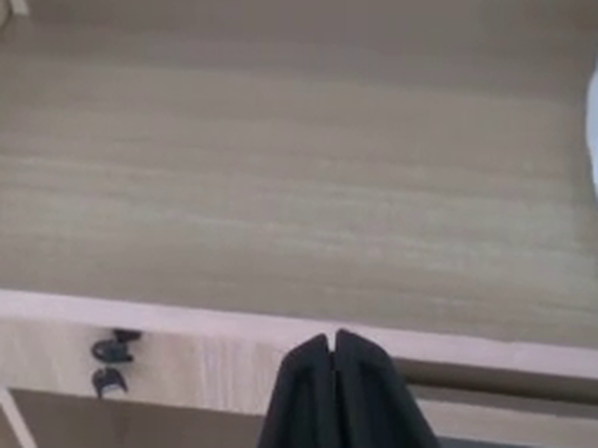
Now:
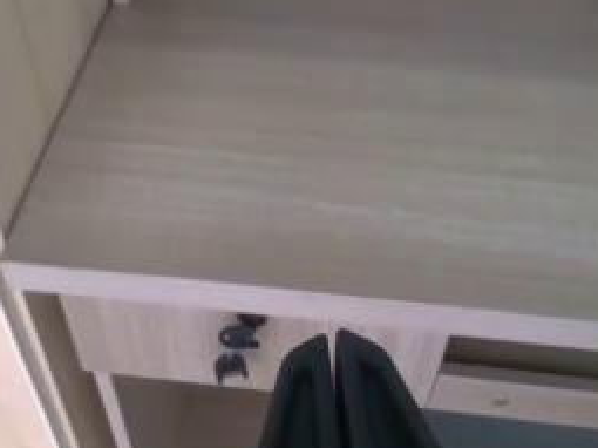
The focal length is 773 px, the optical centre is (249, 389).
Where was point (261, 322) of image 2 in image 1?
[135, 337]
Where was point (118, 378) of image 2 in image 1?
[16, 392]
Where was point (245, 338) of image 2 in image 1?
[119, 353]
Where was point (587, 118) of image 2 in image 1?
[477, 129]
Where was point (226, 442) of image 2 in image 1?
out of view
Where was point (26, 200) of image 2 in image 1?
out of view
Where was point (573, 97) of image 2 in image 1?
[465, 107]
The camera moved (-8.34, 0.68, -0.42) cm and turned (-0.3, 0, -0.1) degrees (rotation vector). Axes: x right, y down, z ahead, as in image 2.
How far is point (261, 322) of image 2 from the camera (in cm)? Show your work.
Same point in image 1: (135, 337)
Lens distortion: small
Corrected for the turn = (135, 337) rotated by (0.3, 0, 0.1) degrees = (135, 333)
Shift in x = 135 - 261 = -126 px
Pixels from centre = 135 - 249 = -114 px
Depth = (focal length · move right - pixels from centre · move ahead) / shift = (773 · (-8.34) - (-114) · (-0.42)) / (-126) = (-6446.82 - 47.88) / (-126) = -6494.7 / (-126) = 51.5 cm
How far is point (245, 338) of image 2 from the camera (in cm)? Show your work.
Same point in image 1: (119, 353)
Lens distortion: small
Corrected for the turn = (119, 353) rotated by (0.3, 0, 0.1) degrees = (119, 349)
Shift in x = 119 - 245 = -126 px
Pixels from centre = 119 - 249 = -130 px
Depth = (focal length · move right - pixels from centre · move ahead) / shift = (773 · (-8.34) - (-130) · (-0.42)) / (-126) = (-6446.82 - 54.6) / (-126) = -6501.42 / (-126) = 51.6 cm
